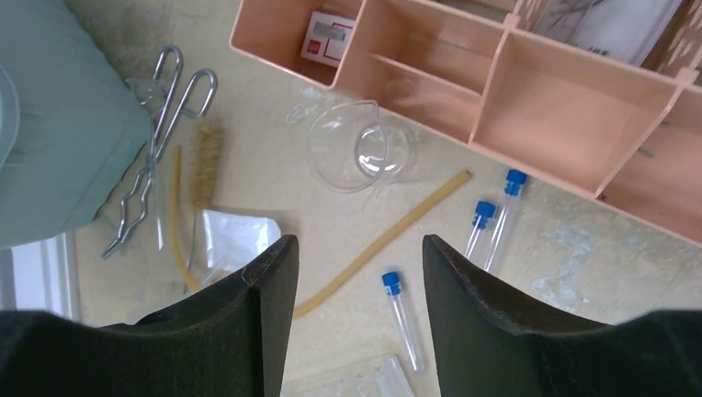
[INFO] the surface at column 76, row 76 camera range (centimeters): 36.0
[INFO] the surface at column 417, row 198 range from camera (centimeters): 31.0
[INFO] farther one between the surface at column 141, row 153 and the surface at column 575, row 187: surface at column 141, row 153
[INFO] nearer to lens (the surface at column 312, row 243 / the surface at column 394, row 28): surface at column 394, row 28
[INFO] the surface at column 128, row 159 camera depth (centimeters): 41.4
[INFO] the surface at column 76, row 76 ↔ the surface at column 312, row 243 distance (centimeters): 25.8
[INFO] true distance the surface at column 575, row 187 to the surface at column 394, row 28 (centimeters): 15.3
